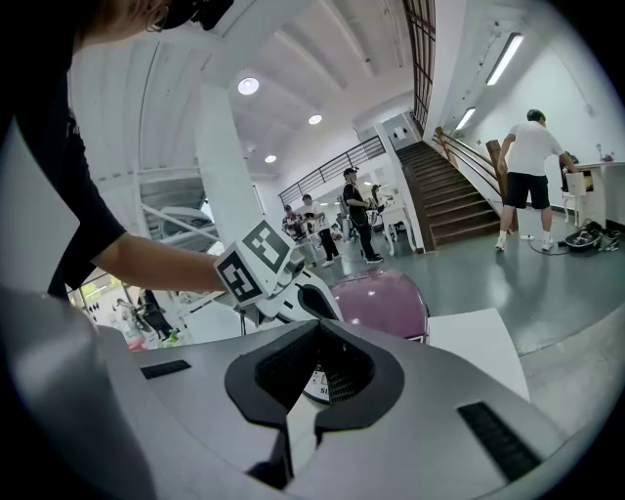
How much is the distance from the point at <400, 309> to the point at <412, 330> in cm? 4.3 centimeters
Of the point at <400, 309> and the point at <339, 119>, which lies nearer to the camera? the point at <400, 309>
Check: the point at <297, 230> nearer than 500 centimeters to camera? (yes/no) yes
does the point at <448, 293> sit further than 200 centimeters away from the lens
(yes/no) no
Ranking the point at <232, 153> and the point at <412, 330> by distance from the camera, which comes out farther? the point at <232, 153>
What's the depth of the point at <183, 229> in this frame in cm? 73.0 centimeters
